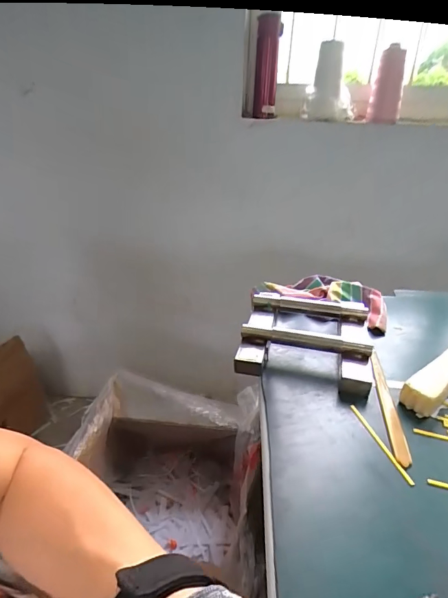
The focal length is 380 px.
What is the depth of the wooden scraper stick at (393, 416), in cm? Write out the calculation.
Opposite edges: (370, 358), (406, 469)
True size ≈ 14.5 cm
Apparent size = √((406 - 370)² + (469 - 358)²) = 117 px
Distance from the camera = focal length × true size / apparent size = 380 × 14.5 / 117 = 47.1 cm
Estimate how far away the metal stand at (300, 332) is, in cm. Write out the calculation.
Opposite edges: (236, 351), (373, 351)
True size ≈ 20.0 cm
Apparent size = 373 - 236 = 137 px
Distance from the camera = focal length × true size / apparent size = 380 × 20.0 / 137 = 55.5 cm
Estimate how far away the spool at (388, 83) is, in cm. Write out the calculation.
Opposite edges: (396, 43), (380, 123)
True size ≈ 21.1 cm
Apparent size = √((396 - 380)² + (123 - 43)²) = 82 px
Distance from the camera = focal length × true size / apparent size = 380 × 21.1 / 82 = 97.8 cm
